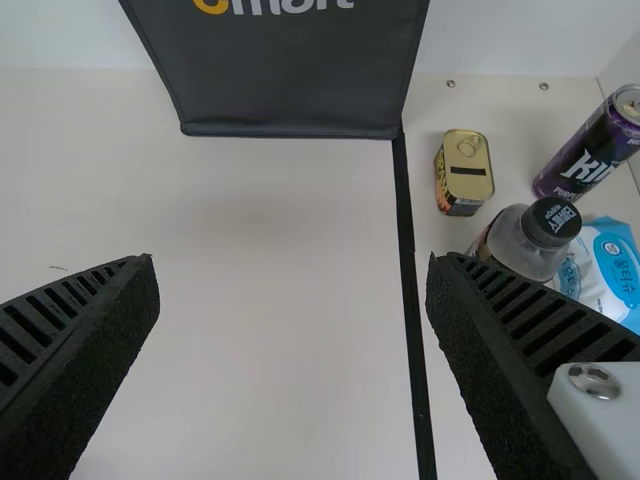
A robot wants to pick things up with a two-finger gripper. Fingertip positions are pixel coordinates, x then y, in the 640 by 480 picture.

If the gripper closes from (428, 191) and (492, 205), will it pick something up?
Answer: Yes

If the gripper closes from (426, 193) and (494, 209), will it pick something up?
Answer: Yes

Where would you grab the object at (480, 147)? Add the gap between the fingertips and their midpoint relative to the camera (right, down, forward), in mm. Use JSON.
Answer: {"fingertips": [[426, 191], [495, 205]], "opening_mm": 86, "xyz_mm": [174, -51, 489]}

